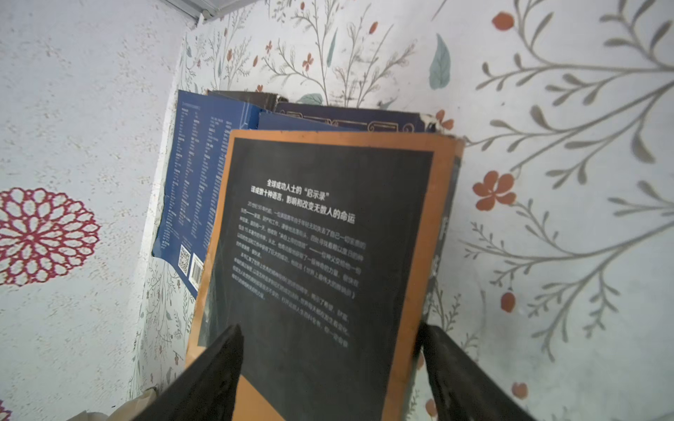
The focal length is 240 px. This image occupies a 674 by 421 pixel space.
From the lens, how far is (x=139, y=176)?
1.650 feet

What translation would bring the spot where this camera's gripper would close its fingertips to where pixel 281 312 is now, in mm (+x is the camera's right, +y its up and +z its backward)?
(-30, -4, -36)

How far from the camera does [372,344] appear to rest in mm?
97

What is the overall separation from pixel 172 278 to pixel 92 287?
0.252 m

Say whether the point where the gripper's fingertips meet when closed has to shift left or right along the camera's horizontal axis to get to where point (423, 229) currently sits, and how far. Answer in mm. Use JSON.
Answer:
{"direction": "right", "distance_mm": 33}

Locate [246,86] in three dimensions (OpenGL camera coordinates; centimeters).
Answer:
(-10.7, 13.7, -28.8)

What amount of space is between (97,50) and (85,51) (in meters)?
0.017

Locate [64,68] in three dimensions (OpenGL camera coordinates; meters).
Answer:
(-0.449, 0.214, -0.391)

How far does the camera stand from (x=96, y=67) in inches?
16.39

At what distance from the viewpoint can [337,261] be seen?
11.1 centimetres

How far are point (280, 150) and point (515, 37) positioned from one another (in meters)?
0.135

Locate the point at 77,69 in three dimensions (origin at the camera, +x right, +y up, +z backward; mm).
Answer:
(-439, 217, -401)

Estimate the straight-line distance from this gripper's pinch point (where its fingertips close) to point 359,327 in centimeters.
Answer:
1.2

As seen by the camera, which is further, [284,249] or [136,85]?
[136,85]

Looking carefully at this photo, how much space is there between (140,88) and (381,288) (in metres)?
0.600

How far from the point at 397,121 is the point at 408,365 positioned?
0.387 feet

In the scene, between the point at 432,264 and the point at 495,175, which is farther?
the point at 495,175

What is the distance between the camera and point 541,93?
0.364 ft

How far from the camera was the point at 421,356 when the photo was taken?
136mm

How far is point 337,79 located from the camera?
0.194m

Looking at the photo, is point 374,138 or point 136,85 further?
point 136,85

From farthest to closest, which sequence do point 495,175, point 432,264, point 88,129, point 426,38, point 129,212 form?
point 129,212 → point 88,129 → point 426,38 → point 495,175 → point 432,264

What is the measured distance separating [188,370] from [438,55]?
0.605 ft

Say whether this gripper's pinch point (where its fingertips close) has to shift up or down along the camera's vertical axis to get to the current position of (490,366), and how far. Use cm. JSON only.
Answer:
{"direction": "down", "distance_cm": 2.4}

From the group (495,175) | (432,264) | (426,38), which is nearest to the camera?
(432,264)

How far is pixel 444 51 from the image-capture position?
140 millimetres

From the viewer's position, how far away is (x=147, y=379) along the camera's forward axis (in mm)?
463
